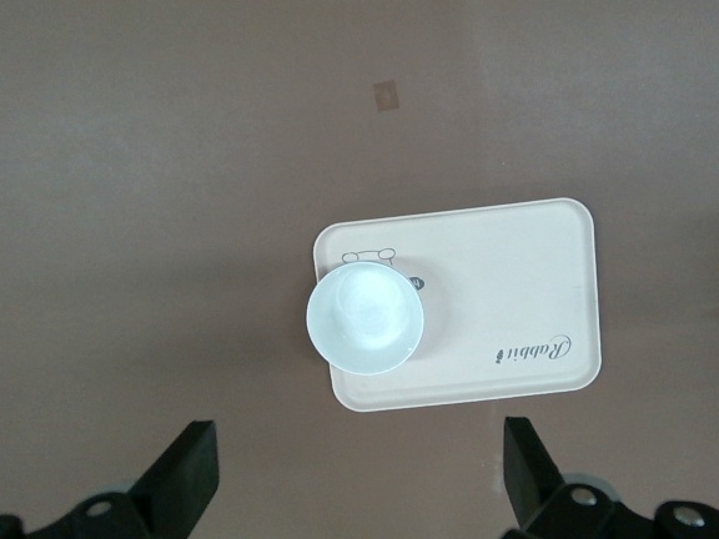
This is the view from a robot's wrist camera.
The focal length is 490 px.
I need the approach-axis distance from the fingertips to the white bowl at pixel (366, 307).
36.2 centimeters
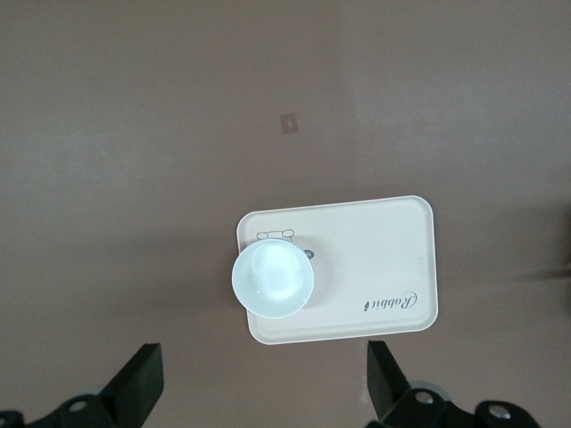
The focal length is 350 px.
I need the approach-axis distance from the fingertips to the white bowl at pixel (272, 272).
37.1 centimeters
